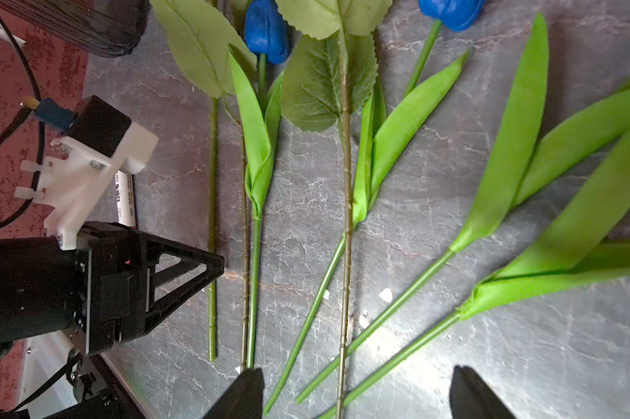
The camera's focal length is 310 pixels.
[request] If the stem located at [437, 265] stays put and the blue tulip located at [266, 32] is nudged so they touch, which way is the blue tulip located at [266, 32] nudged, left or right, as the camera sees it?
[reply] right
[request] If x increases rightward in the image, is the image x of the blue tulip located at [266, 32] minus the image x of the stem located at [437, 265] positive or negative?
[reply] negative
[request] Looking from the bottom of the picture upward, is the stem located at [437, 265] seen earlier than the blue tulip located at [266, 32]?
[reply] yes
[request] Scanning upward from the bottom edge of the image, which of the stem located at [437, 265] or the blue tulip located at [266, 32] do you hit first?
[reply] the stem
